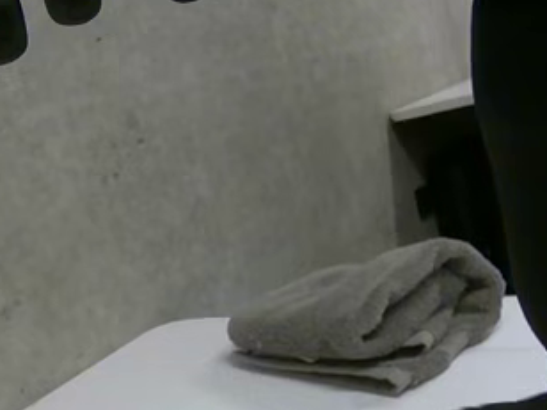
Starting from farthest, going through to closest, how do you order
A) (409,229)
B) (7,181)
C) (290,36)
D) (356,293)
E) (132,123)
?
(409,229) > (290,36) > (132,123) > (7,181) > (356,293)

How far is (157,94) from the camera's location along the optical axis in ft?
3.308

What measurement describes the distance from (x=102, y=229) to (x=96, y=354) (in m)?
0.158

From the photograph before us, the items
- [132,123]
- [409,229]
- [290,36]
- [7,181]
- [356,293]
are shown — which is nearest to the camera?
[356,293]

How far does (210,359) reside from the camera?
2.388 feet

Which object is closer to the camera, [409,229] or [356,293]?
[356,293]

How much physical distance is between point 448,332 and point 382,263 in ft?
0.263

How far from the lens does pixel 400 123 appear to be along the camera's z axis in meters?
1.823

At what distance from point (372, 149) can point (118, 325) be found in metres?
0.924

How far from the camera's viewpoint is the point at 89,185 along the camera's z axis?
2.844 ft

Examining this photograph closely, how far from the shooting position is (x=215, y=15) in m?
1.163

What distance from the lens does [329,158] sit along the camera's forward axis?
145.7 centimetres

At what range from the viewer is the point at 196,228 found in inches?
41.11

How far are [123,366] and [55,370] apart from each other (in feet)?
0.256

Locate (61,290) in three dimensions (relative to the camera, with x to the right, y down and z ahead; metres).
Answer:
(-0.251, 0.101, 0.801)

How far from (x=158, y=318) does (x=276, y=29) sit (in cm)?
63.8

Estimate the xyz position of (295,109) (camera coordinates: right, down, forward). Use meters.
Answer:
(0.039, -0.180, 1.355)

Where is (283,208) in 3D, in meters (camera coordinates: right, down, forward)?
(0.015, 0.008, 1.271)

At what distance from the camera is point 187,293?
39.45 inches

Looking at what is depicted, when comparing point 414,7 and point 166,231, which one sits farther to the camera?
point 414,7

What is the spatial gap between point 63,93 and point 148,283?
0.893 ft

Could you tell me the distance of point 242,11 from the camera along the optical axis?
1.235 meters

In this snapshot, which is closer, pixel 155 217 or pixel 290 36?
pixel 155 217
